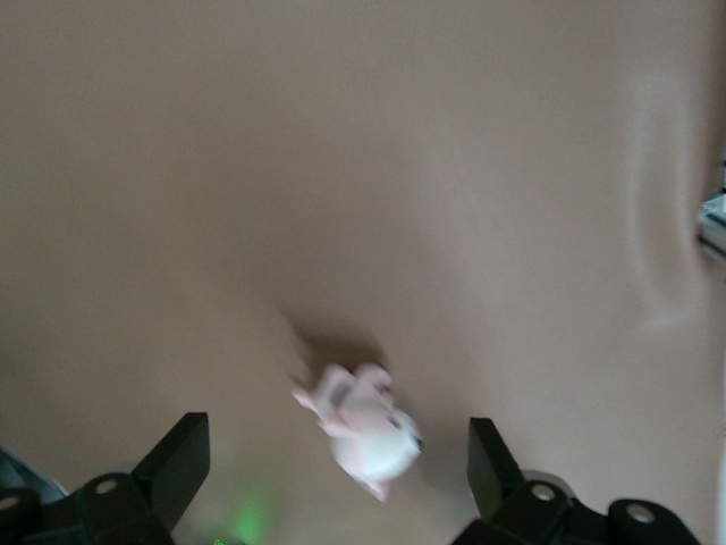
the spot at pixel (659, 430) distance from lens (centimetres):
74.0
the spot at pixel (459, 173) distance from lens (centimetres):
50.2
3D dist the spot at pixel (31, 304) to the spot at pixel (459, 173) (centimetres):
59.1
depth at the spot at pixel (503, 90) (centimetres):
45.5
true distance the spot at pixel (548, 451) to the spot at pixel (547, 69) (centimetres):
62.3
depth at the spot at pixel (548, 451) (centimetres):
76.7
